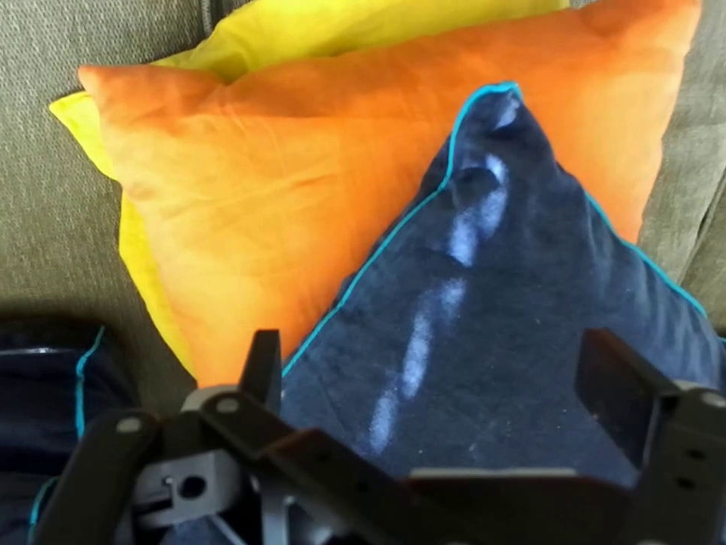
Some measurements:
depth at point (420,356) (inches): 10
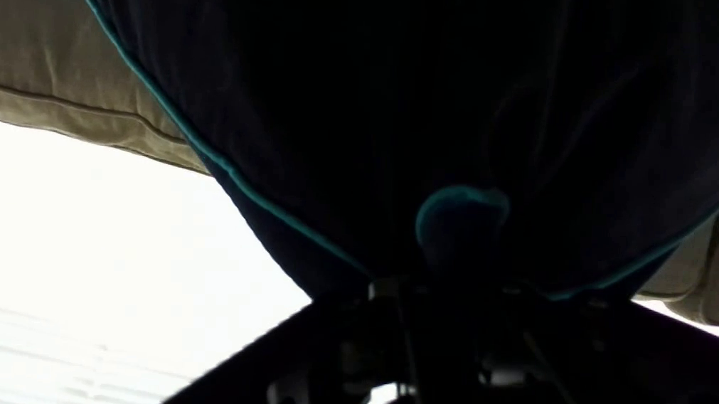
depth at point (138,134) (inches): 30
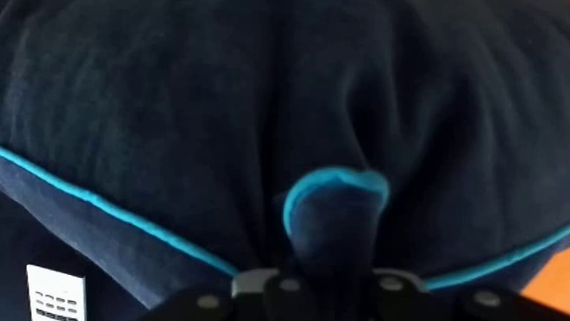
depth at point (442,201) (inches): 7
